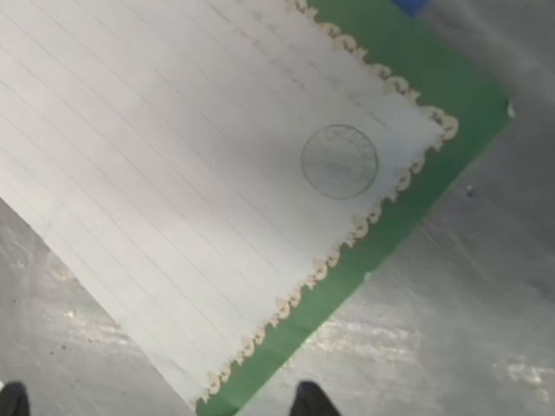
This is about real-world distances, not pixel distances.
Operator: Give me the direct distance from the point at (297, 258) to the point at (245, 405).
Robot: About 49 mm.
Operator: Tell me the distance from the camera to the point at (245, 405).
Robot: About 176 mm.
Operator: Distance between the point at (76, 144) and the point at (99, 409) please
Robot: About 88 mm.
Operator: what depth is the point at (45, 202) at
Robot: About 171 mm.
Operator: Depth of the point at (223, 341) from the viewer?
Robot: About 172 mm.
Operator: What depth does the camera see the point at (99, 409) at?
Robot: About 186 mm.
